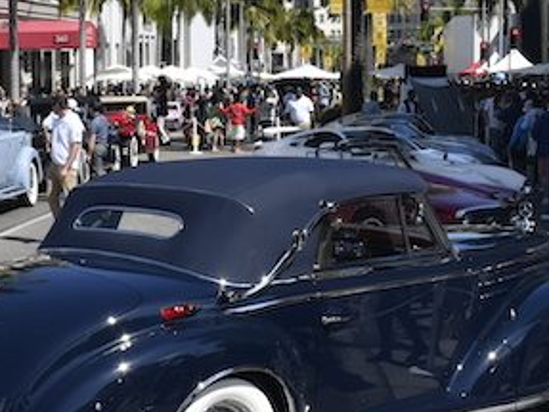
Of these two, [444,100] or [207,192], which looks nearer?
[207,192]

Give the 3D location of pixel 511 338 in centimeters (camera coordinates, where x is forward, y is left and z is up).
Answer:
(832, -122, -69)

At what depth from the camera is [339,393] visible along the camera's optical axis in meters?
7.61

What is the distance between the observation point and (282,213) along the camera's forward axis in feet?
25.5

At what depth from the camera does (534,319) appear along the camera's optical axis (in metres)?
8.43

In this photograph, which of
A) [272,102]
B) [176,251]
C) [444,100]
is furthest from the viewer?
[272,102]

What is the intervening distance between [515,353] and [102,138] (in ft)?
65.2

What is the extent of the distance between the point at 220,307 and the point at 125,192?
1251 mm

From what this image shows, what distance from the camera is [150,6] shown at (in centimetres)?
6959

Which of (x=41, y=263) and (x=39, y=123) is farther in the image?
(x=39, y=123)

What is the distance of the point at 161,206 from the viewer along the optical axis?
799 cm

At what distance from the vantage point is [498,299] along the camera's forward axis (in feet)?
27.9

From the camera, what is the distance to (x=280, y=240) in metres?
7.64

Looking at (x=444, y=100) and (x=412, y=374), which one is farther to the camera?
(x=444, y=100)

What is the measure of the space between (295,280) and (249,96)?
173 ft

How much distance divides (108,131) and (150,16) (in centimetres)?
4436

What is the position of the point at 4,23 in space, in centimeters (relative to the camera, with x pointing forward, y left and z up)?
(6218, 1085, 734)

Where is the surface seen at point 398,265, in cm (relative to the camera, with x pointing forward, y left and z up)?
(806, -62, -30)

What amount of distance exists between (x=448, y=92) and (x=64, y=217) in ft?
107

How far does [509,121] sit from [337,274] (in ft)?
92.9

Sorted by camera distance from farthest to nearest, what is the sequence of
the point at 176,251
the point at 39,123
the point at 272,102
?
the point at 272,102
the point at 39,123
the point at 176,251

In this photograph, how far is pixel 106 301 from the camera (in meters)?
7.08

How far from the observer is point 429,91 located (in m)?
40.4
